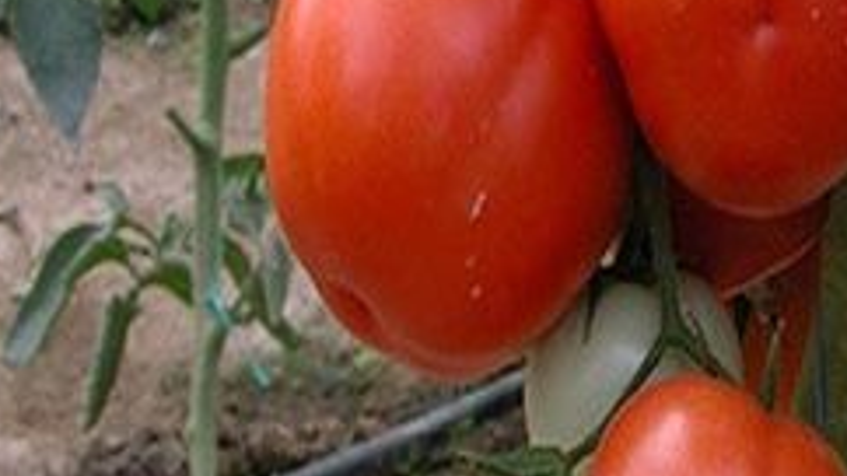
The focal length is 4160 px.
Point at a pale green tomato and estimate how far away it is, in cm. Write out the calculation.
Position in the image: (610, 358)
Opposite edges: (523, 425), (712, 292)
Span in the image = √((712 - 523)² + (425 - 292)²) = 231 px
Real span ≈ 3.2 cm
Depth = focal length · real span / span in the image = 4160 · 3.2 / 231 = 57.6 cm
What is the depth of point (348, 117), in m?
0.549
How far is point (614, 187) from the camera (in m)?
0.563
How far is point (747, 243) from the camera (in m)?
0.585
